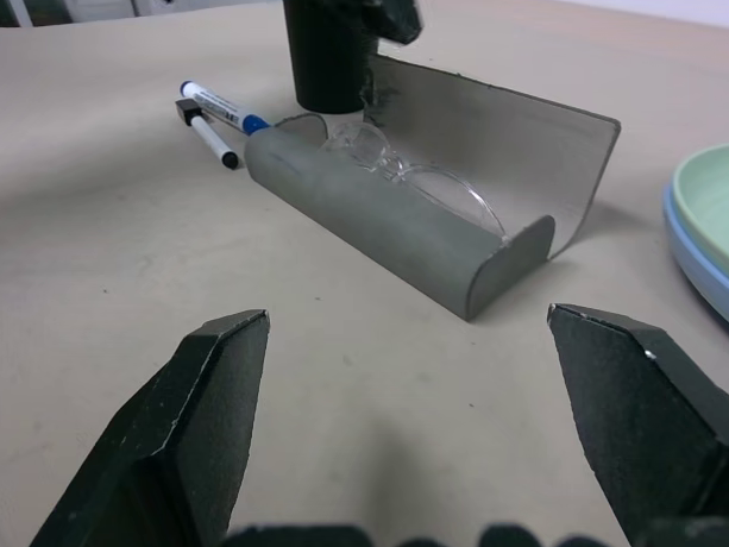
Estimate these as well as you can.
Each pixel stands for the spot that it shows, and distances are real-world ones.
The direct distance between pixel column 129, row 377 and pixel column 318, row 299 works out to 0.066 metres.
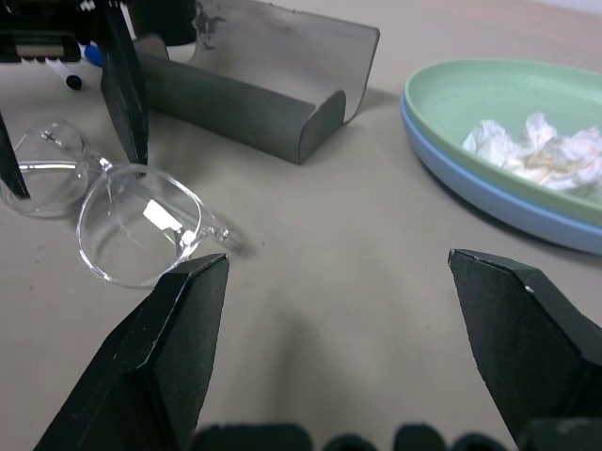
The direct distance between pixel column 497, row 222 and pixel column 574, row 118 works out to 0.123 metres.
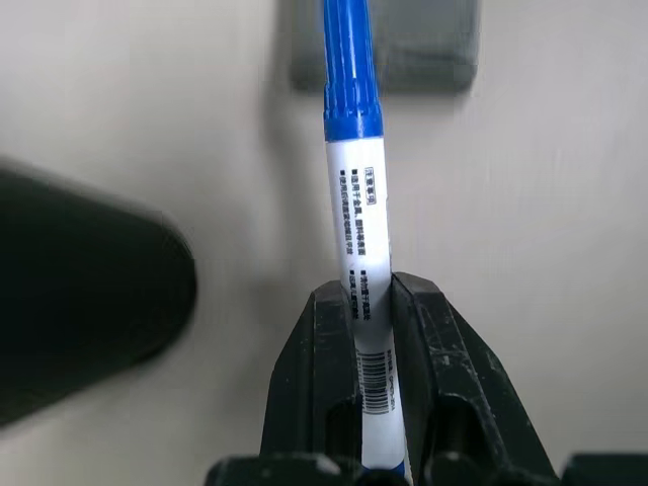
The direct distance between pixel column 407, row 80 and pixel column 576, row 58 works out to 0.054 metres.
